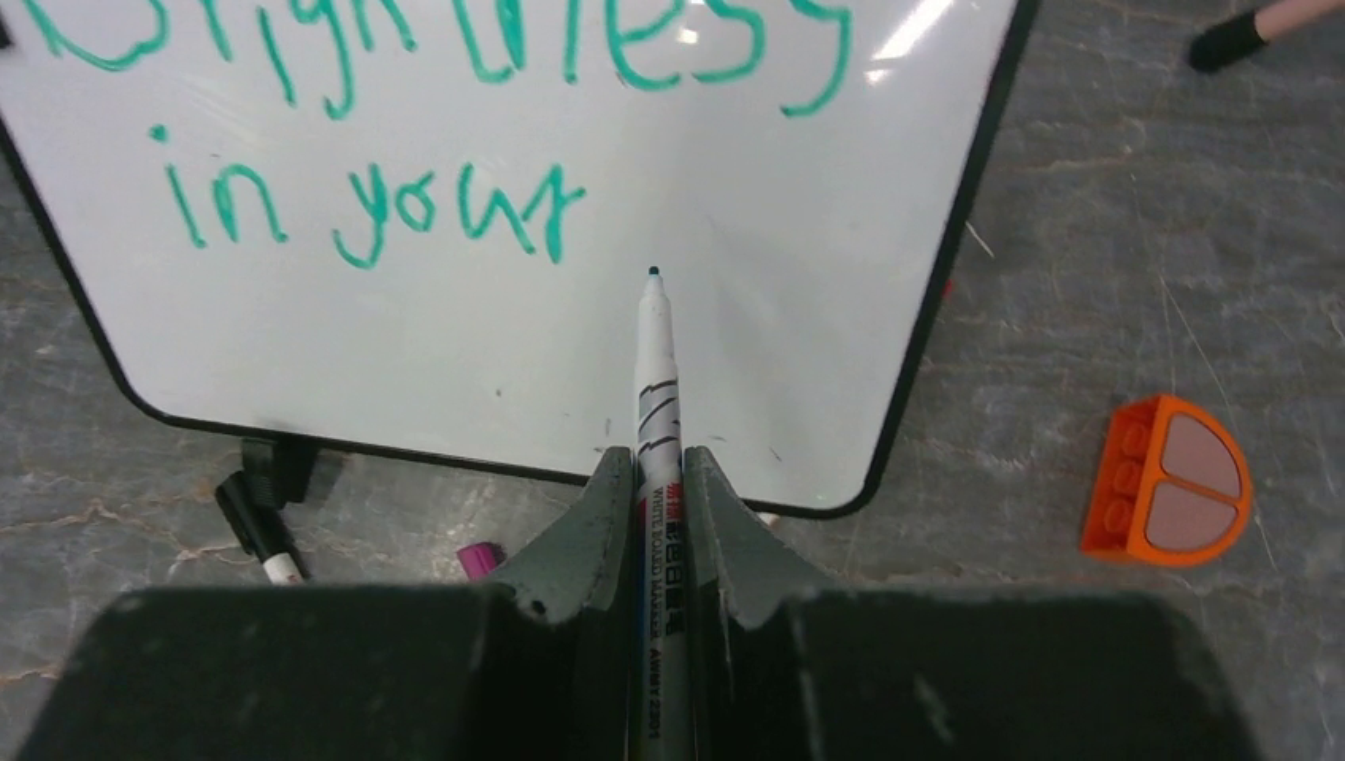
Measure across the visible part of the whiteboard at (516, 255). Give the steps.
Physical span ≈ 29.5 cm
Edges: (57, 255), (947, 255)
Span in the image = 947 − 57 = 890 px
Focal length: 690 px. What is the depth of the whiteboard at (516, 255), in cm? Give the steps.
Depth = focal length × physical span ÷ span in the image = 690 × 29.5 ÷ 890 = 22.9 cm
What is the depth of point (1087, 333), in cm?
29.6
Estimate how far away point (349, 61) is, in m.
0.188
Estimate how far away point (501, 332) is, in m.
0.234
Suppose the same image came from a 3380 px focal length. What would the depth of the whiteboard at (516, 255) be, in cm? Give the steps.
Depth = focal length × physical span ÷ span in the image = 3380 × 29.5 ÷ 890 = 112.0 cm
